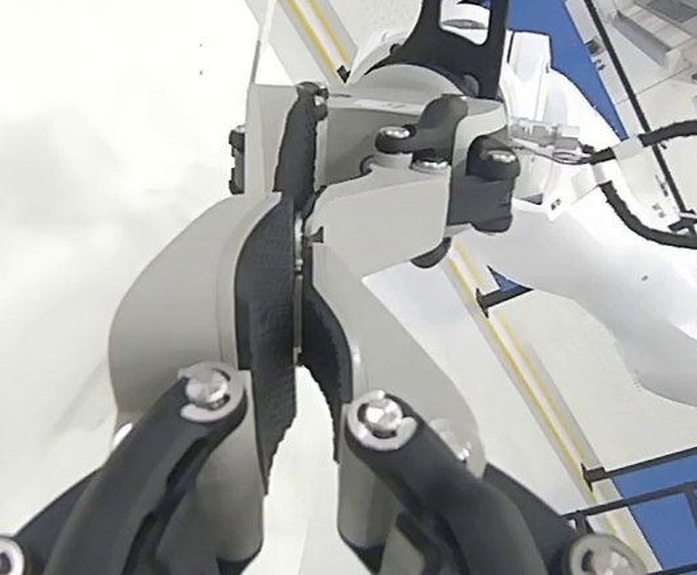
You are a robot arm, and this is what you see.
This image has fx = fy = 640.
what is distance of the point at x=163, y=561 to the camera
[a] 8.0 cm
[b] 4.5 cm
[a]

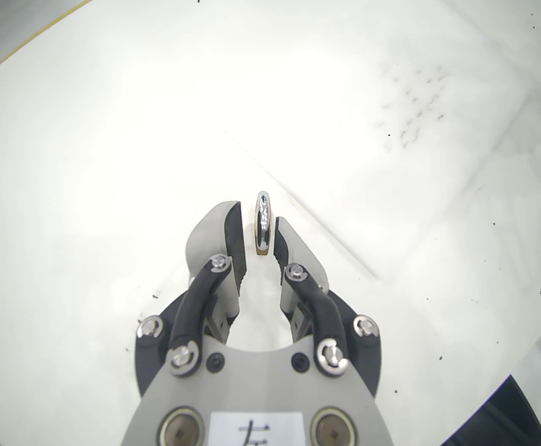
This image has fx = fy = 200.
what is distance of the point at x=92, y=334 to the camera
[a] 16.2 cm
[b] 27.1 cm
[a]

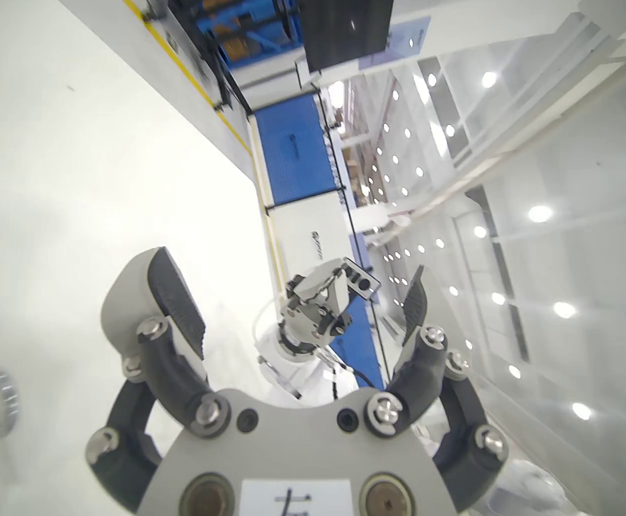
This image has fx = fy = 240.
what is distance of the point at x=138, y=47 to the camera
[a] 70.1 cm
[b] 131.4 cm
[b]

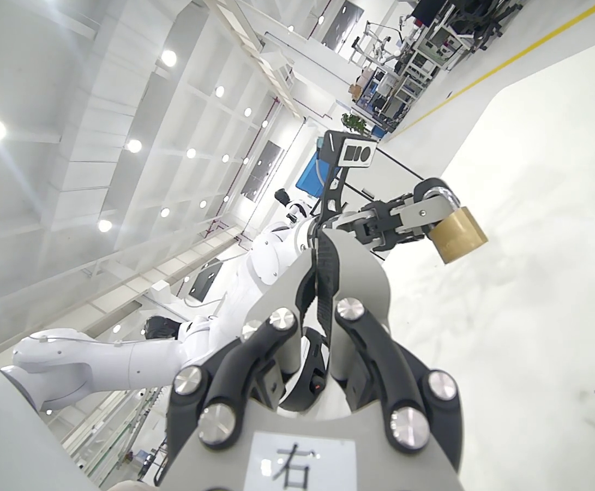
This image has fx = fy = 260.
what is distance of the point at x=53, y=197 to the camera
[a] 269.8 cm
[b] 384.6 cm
[a]

